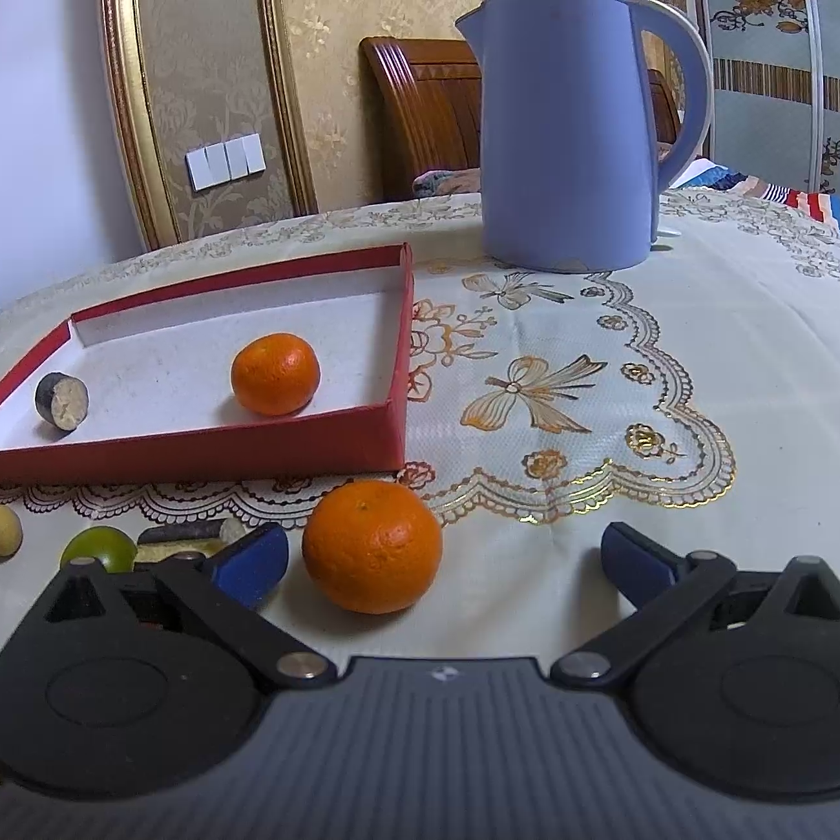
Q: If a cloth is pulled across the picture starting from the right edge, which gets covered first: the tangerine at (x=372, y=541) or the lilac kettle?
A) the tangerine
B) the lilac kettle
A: B) the lilac kettle
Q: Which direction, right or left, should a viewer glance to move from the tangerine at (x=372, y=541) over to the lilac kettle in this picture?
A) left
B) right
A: B) right
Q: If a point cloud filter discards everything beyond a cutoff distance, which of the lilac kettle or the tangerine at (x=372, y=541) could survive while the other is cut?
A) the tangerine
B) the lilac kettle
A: A) the tangerine
